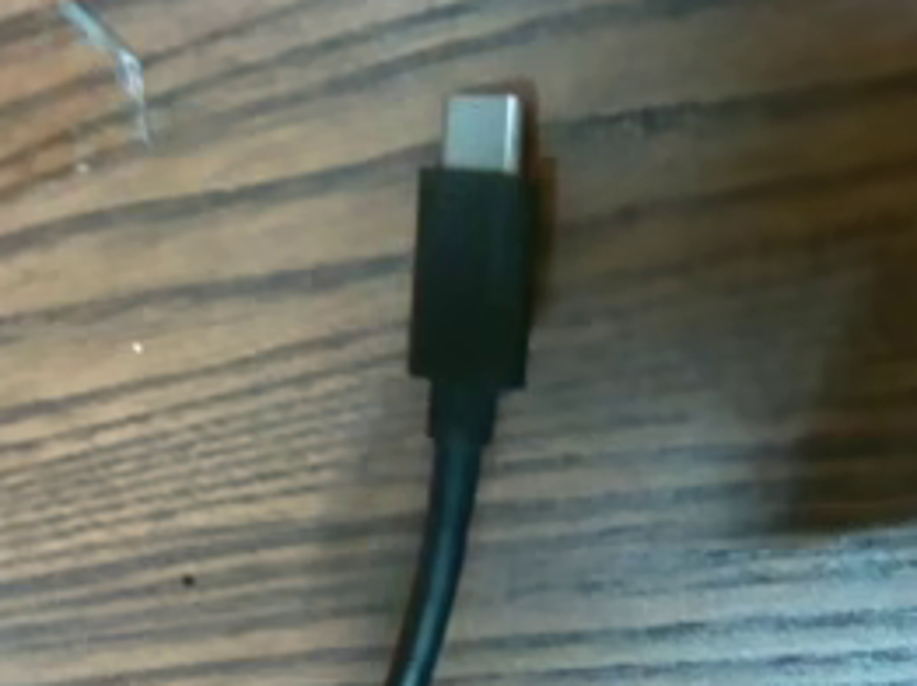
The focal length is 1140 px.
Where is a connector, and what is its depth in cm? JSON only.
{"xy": [474, 190], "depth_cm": 10.4}
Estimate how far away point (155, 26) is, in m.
0.115
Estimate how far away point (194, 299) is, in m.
0.124
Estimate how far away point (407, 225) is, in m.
0.114
